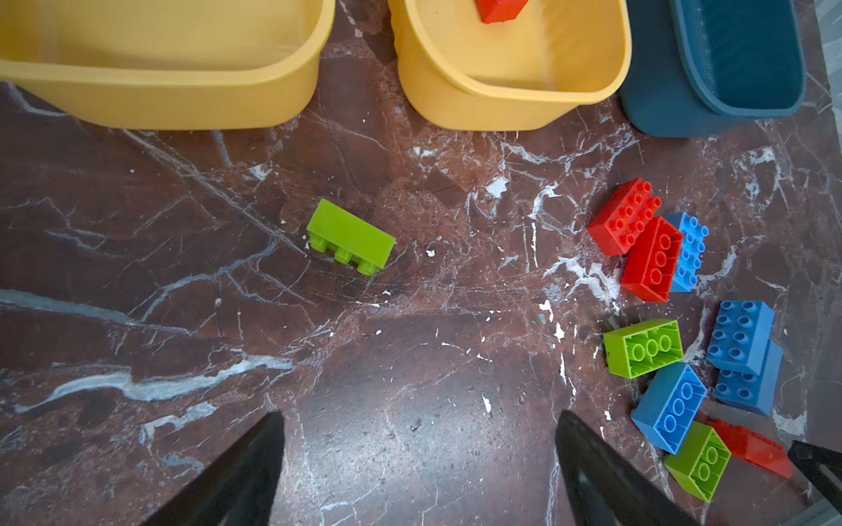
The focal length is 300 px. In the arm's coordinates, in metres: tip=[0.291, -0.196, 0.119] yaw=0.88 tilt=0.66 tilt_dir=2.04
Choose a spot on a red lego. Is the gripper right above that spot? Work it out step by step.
Red lego: pixel (618, 225)
Spot straight below the gripper: (366, 365)
Gap right in the image: about 0.207 m
Gap up in the image: about 0.100 m
Image right, in the arm's axes = (cos(yaw), sin(yaw)) = (cos(0.88), sin(0.88)) = (0.637, 0.771)
Image up, in the arm's axes = (-sin(yaw), cos(yaw)) = (-0.771, 0.637)
Move = gap right * image right + gap up * image up = 0.207 * (0.637, 0.771) + 0.100 * (-0.771, 0.637) = (0.055, 0.223) m
Target = tip + move = (0.291, -0.196) + (0.055, 0.223) = (0.346, 0.027) m
Length of the move = sqrt(0.055^2 + 0.223^2) = 0.230 m
Lined up (within 0.02 m)? 0.230 >= 0.02, so no
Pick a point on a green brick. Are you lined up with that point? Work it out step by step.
Green brick: pixel (361, 243)
Spot straight below the gripper: (366, 365)
Gap right in the image: about -0.010 m
Gap up in the image: about 0.071 m
Image right, in the arm's axes = (cos(yaw), sin(yaw)) = (cos(0.88), sin(0.88)) = (0.637, 0.771)
Image up, in the arm's axes = (-sin(yaw), cos(yaw)) = (-0.771, 0.637)
Move = gap right * image right + gap up * image up = -0.010 * (0.637, 0.771) + 0.071 * (-0.771, 0.637) = (-0.061, 0.038) m
Target = tip + move = (0.291, -0.196) + (-0.061, 0.038) = (0.230, -0.158) m
Length of the move = sqrt((-0.061)^2 + 0.038^2) = 0.072 m
Lined up (within 0.02 m)? 0.072 >= 0.02, so no
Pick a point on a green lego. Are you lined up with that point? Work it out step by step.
Green lego: pixel (697, 466)
Spot straight below the gripper: (366, 365)
Gap right in the image: about 0.282 m
Gap up in the image: about -0.093 m
Image right, in the arm's axes = (cos(yaw), sin(yaw)) = (cos(0.88), sin(0.88)) = (0.637, 0.771)
Image up, in the arm's axes = (-sin(yaw), cos(yaw)) = (-0.771, 0.637)
Move = gap right * image right + gap up * image up = 0.282 * (0.637, 0.771) + (-0.093) * (-0.771, 0.637) = (0.251, 0.158) m
Target = tip + move = (0.291, -0.196) + (0.251, 0.158) = (0.542, -0.038) m
Length of the move = sqrt(0.251^2 + 0.158^2) = 0.297 m
Lined up (within 0.02 m)? 0.297 >= 0.02, so no
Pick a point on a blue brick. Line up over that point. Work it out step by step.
Blue brick: pixel (665, 413)
Spot straight below the gripper: (366, 365)
Gap right in the image: about 0.246 m
Gap up in the image: about -0.047 m
Image right, in the arm's axes = (cos(yaw), sin(yaw)) = (cos(0.88), sin(0.88)) = (0.637, 0.771)
Image up, in the arm's axes = (-sin(yaw), cos(yaw)) = (-0.771, 0.637)
Move = gap right * image right + gap up * image up = 0.246 * (0.637, 0.771) + (-0.047) * (-0.771, 0.637) = (0.193, 0.160) m
Target = tip + move = (0.291, -0.196) + (0.193, 0.160) = (0.484, -0.036) m
Length of the move = sqrt(0.193^2 + 0.160^2) = 0.251 m
Lined up already (within 0.02 m)? 0.251 >= 0.02, so no
